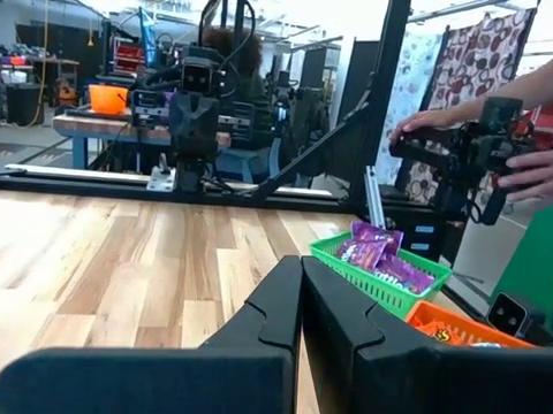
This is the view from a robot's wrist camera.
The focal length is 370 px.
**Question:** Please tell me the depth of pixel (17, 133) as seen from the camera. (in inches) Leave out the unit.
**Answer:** 195.1

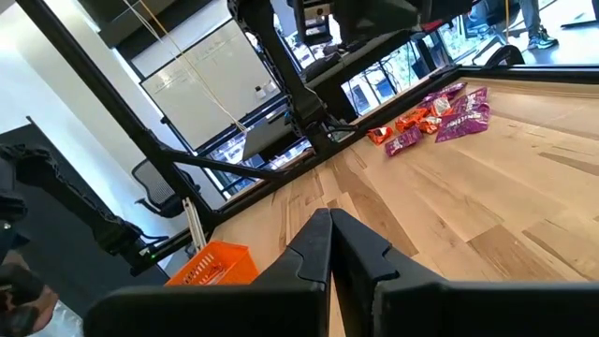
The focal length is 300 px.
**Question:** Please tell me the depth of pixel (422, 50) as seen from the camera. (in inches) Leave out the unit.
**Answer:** 115.6

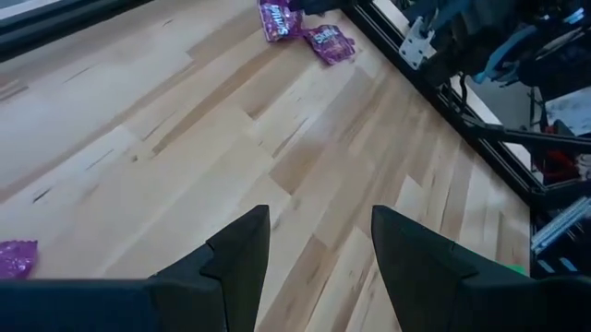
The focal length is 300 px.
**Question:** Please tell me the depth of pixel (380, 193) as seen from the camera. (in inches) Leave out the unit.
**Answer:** 16.7

